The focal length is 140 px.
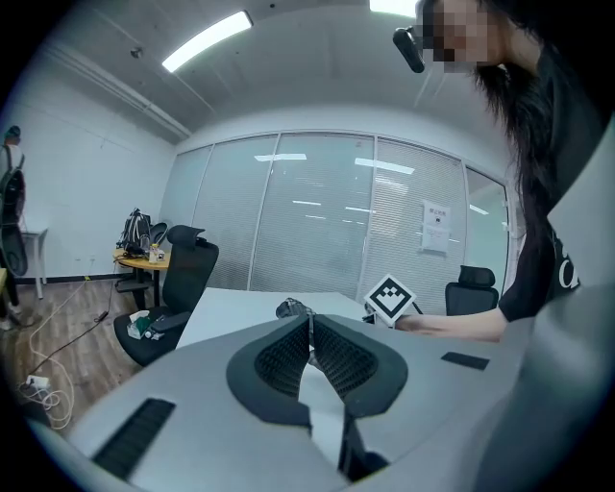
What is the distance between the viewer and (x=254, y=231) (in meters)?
1.458

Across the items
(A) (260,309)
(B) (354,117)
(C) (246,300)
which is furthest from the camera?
(B) (354,117)

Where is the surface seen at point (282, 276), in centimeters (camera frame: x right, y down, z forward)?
(-26.0, 30.2, 138.3)

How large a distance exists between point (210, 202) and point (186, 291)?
1.259 metres

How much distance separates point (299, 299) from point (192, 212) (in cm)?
188.0

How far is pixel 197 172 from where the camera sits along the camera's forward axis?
169.9 centimetres

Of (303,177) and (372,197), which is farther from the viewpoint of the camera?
(303,177)

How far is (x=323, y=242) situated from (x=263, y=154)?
1250mm

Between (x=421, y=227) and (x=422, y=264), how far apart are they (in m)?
0.354

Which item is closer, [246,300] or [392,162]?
[246,300]

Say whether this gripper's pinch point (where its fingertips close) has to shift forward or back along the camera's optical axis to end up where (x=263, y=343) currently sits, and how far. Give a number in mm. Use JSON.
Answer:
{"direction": "back", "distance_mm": 43}

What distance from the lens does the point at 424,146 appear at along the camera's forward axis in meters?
1.158

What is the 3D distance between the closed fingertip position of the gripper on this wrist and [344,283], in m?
1.246

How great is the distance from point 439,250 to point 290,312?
1.542 m

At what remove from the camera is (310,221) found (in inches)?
53.57

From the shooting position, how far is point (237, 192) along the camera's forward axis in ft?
5.015

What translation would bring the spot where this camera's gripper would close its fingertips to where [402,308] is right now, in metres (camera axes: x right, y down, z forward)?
(0.147, 0.052, 0.095)

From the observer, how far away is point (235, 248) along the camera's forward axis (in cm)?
148.9

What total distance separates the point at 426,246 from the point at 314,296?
112.7 centimetres

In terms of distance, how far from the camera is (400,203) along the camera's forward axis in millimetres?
1216

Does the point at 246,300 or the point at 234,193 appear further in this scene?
the point at 234,193

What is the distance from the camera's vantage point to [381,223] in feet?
4.079

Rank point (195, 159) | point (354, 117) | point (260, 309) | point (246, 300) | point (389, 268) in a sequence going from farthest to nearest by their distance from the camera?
point (195, 159), point (354, 117), point (389, 268), point (246, 300), point (260, 309)

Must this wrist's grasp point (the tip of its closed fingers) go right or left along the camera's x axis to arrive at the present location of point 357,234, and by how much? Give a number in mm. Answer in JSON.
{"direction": "right", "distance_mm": 440}

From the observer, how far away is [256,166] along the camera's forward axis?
150.6 cm

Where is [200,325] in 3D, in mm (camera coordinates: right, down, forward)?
(-397, 294, 419)

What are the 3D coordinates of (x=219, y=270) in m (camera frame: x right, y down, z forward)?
(-1.033, 0.292, 1.519)
